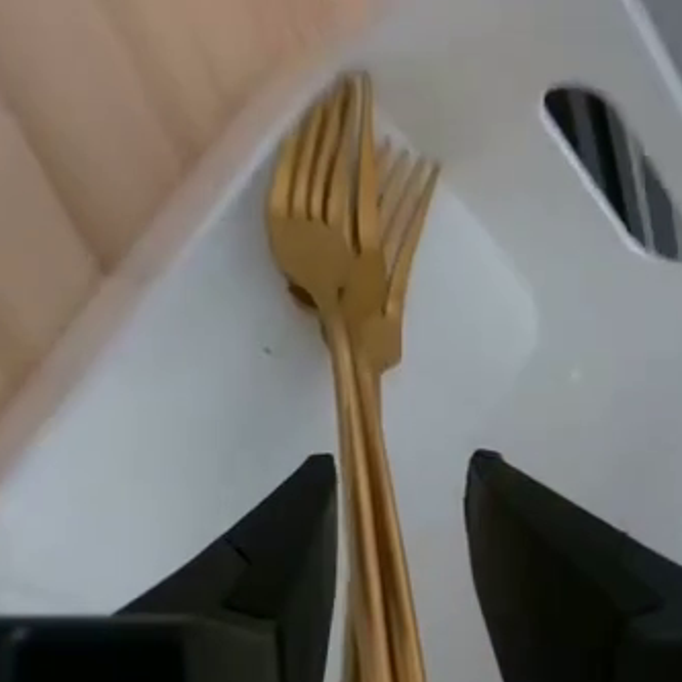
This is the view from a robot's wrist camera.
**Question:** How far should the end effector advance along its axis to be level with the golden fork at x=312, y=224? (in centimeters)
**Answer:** 6.8 centimeters

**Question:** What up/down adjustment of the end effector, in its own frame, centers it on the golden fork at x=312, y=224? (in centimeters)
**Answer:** 3.1 centimeters up

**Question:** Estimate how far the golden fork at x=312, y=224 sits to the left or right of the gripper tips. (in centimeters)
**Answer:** 1.9 centimeters left

